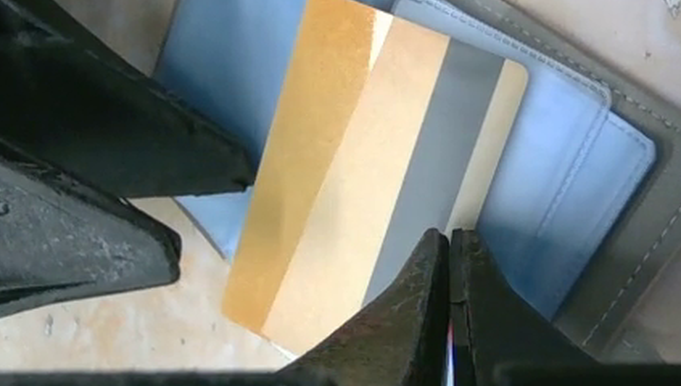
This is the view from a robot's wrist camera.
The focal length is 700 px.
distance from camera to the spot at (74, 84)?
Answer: 19.1 centimetres.
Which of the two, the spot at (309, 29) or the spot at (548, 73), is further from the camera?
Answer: The spot at (309, 29).
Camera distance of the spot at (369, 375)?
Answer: 7.6 centimetres.
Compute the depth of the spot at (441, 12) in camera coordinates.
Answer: 15.3 centimetres.
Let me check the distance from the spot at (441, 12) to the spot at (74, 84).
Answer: 9.7 centimetres.
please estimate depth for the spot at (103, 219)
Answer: 15.3 centimetres.
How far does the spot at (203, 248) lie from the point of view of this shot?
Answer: 22.4 centimetres.
